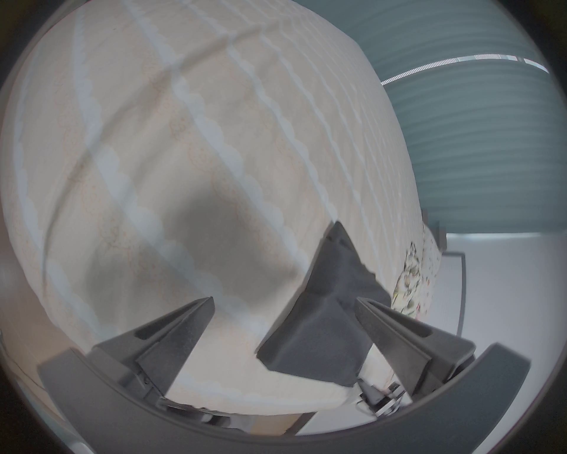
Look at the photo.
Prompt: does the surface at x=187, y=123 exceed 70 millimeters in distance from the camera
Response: Yes

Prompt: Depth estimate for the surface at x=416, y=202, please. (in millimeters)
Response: The camera is 836 millimeters from the surface at x=416, y=202.

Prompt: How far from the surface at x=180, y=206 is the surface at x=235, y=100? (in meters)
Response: Roughly 0.105 meters.

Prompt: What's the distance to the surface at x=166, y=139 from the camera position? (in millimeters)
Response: 80 millimeters, roughly.

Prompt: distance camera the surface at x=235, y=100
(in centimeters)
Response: Estimated at 11.0 centimeters.

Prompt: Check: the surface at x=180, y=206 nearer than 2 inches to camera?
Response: No

